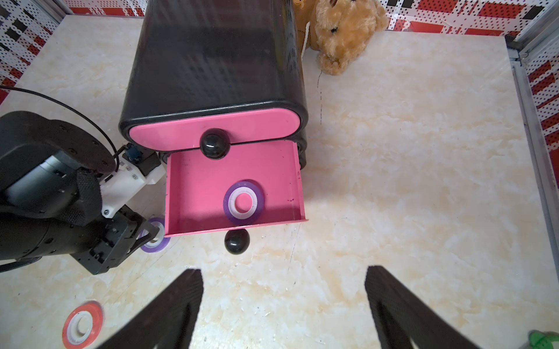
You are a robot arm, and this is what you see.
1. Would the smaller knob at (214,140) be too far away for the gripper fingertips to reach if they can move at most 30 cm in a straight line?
nope
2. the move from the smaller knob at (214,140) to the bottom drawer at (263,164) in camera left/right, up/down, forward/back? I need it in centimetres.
4.0 right, 1.9 down, 8.3 forward
